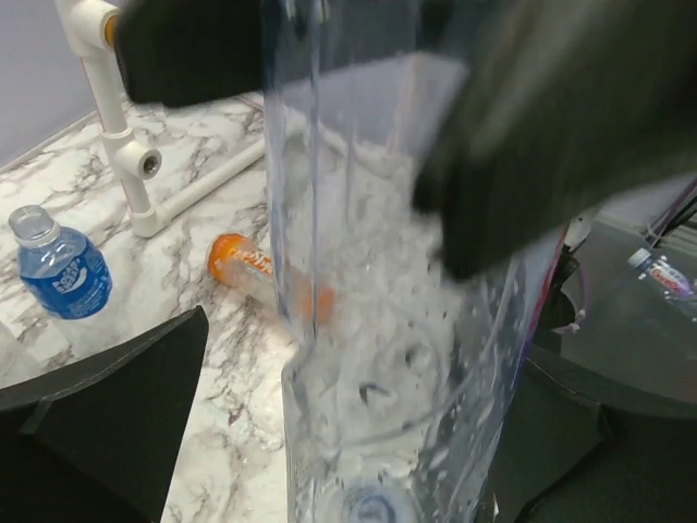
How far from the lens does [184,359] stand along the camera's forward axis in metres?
0.129

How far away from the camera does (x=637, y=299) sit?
0.687m

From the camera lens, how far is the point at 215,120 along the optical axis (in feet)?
2.646

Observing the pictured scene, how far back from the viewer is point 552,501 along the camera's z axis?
83mm

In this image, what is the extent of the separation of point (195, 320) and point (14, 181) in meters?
0.679

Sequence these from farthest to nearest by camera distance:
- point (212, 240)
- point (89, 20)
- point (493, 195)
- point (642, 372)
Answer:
point (642, 372) > point (212, 240) > point (89, 20) > point (493, 195)

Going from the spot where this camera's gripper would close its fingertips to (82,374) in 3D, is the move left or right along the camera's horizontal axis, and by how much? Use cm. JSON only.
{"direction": "left", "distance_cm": 5.0}

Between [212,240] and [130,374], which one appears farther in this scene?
[212,240]

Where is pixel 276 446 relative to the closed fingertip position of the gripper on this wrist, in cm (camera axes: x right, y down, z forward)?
(-7.5, 17.4, 30.8)

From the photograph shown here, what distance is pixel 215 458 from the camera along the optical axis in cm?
43.9

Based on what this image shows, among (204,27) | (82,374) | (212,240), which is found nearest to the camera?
(204,27)

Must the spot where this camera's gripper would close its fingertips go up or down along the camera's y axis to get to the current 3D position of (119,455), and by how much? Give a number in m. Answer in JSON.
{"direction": "down", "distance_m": 0.023}

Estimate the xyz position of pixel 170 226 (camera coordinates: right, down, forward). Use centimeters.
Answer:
(-26.7, -6.0, 62.4)

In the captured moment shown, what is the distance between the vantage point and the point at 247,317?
0.550 metres

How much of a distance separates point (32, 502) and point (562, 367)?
0.103 metres

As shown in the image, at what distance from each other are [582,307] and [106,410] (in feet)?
2.296

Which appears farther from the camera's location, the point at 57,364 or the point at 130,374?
the point at 57,364

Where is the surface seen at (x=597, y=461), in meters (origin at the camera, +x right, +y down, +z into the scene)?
(0.039, 0.031, 0.068)

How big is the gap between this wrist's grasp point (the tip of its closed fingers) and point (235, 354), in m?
0.399

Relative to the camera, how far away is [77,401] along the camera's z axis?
0.078 metres

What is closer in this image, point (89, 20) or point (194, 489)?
point (89, 20)

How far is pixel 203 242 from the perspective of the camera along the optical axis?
2.020ft

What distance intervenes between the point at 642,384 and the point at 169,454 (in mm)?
660

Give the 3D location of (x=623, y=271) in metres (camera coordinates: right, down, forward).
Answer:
(0.464, 0.009, 0.722)

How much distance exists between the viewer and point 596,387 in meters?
0.082

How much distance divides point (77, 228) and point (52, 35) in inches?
12.56

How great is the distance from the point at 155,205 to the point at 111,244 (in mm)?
91
